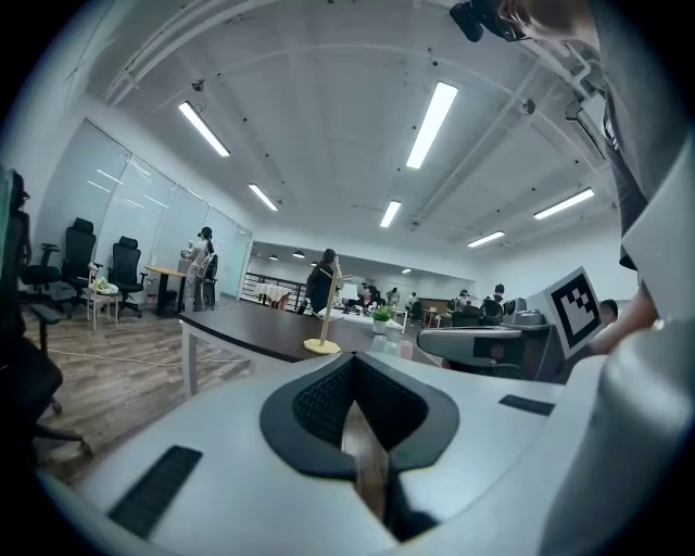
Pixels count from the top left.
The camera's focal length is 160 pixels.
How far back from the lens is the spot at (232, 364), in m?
1.398 m
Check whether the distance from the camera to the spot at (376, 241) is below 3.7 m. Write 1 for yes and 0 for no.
0
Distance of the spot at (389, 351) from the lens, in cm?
58.4 cm
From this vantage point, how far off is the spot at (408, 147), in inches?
94.3 in
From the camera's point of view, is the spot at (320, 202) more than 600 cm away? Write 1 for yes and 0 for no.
0
